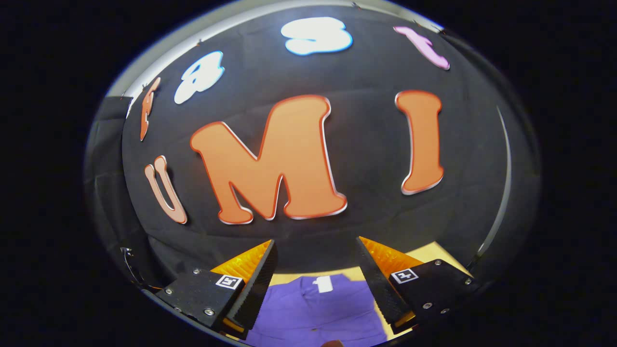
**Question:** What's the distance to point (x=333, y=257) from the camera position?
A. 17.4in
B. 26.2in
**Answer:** A.

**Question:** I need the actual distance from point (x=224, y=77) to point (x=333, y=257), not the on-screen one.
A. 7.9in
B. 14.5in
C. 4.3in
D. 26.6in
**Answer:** D.

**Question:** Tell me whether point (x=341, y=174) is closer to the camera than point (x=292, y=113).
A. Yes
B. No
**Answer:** B.

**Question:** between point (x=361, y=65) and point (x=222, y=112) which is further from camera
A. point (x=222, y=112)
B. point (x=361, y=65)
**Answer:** A.

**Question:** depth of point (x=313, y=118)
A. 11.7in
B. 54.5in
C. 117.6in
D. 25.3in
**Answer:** A.

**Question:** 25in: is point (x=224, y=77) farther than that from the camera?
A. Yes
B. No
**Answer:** B.

